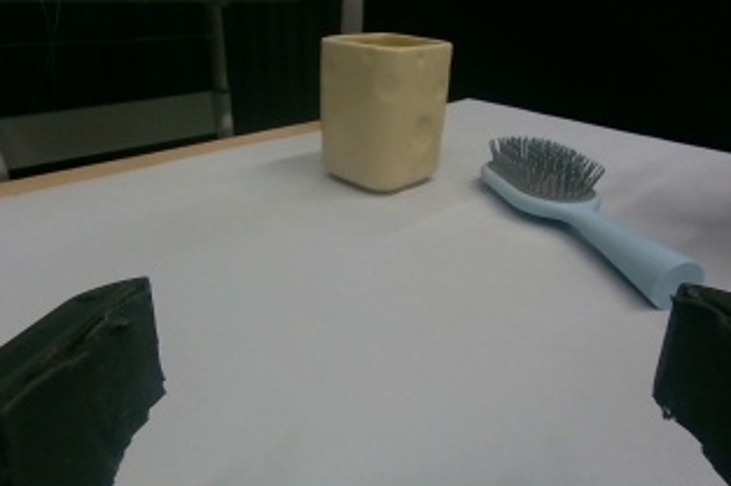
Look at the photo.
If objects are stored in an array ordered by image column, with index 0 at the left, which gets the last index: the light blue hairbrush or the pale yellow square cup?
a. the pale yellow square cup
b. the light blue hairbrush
b
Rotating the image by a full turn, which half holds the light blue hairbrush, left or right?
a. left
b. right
b
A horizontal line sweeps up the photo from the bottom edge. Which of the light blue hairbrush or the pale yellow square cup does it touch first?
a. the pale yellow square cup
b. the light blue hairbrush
b
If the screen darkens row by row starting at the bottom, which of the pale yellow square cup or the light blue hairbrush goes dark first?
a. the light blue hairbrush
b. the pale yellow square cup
a
